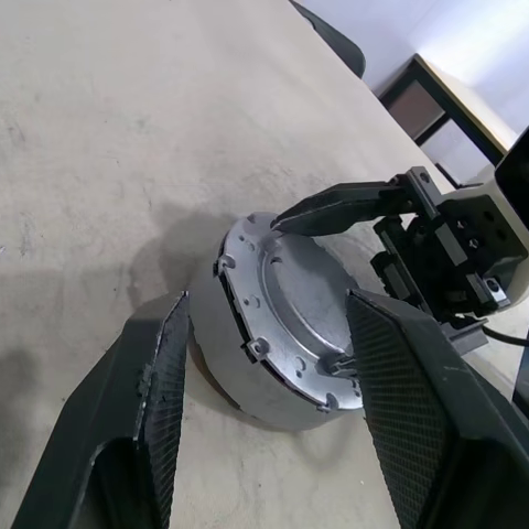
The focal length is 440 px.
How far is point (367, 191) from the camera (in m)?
0.195
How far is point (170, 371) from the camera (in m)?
0.081
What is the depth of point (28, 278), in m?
0.148
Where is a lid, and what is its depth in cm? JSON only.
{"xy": [301, 302], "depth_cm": 16.4}
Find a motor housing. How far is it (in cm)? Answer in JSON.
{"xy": [233, 380], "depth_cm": 15.8}
